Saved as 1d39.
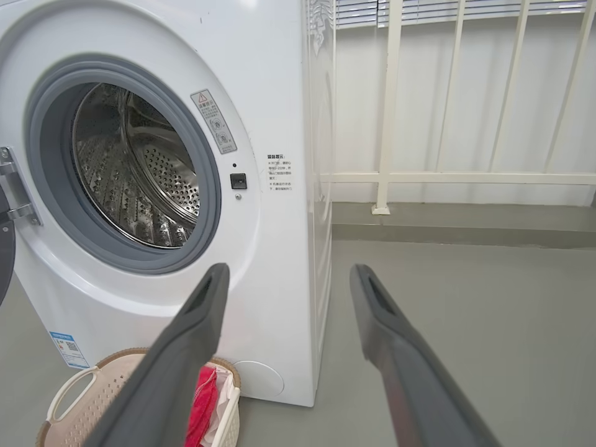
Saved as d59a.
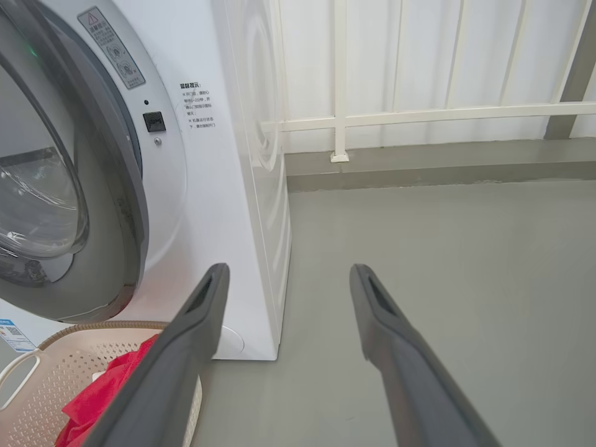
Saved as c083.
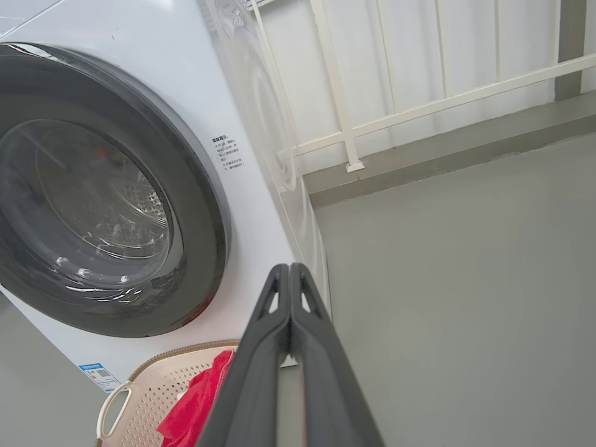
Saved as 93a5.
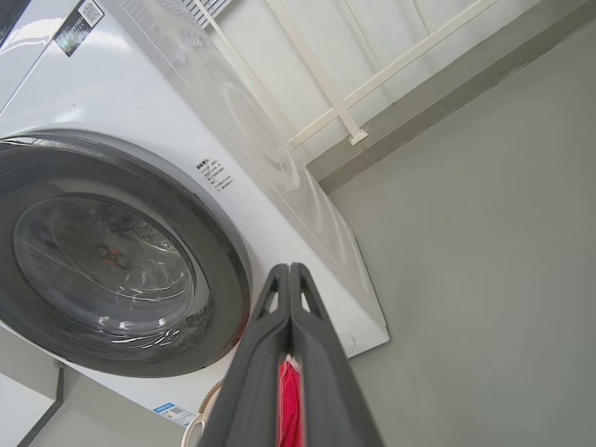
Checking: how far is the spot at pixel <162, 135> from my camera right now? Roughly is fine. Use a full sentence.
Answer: From the lens, the spot at pixel <162, 135> is about 16 inches away.
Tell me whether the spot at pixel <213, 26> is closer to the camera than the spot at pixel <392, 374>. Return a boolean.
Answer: false
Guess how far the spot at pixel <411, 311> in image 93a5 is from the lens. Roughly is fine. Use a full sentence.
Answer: Looking through the camera, the spot at pixel <411, 311> in image 93a5 is about 26 inches away.
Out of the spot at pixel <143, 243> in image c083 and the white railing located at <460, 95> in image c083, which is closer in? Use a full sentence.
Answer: In the comparison between the spot at pixel <143, 243> in image c083 and the white railing located at <460, 95> in image c083, the closer to the camera is the spot at pixel <143, 243> in image c083.
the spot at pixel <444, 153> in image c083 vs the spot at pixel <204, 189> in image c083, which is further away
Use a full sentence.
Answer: Seen from the camera, of the spot at pixel <444, 153> in image c083 and the spot at pixel <204, 189> in image c083 the further one is the spot at pixel <444, 153> in image c083.
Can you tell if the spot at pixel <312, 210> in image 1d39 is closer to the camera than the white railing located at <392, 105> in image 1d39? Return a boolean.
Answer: true
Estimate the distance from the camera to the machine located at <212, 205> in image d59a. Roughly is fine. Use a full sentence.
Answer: Along the camera's viewing axis, the machine located at <212, 205> in image d59a is 16 inches out.
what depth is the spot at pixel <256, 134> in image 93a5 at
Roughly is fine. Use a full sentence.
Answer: The distance between the camera and the spot at pixel <256, 134> in image 93a5 comes out to 23 inches.
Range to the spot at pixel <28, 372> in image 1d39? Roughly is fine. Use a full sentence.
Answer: The spot at pixel <28, 372> in image 1d39 has a depth from the camera of 28 inches.
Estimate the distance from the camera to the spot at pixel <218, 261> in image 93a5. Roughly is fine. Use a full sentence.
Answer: From the lens, the spot at pixel <218, 261> in image 93a5 is about 18 inches away.
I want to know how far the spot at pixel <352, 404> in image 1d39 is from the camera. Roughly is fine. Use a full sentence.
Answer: From the lens, the spot at pixel <352, 404> in image 1d39 is about 24 inches away.
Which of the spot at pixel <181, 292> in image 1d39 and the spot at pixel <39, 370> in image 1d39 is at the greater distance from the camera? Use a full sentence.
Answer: Ranking the spot at pixel <181, 292> in image 1d39 and the spot at pixel <39, 370> in image 1d39 by depth, the farther comes out as the spot at pixel <39, 370> in image 1d39.
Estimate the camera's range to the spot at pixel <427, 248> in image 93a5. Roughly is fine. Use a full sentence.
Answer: The scene depth at the spot at pixel <427, 248> in image 93a5 is 31 inches.
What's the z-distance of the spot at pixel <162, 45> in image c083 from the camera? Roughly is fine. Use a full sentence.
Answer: The distance between the lens and the spot at pixel <162, 45> in image c083 is 15 inches.
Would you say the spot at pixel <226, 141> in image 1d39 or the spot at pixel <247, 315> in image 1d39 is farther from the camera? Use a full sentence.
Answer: Between the spot at pixel <247, 315> in image 1d39 and the spot at pixel <226, 141> in image 1d39, the one that lies farther from the camera is the spot at pixel <247, 315> in image 1d39.
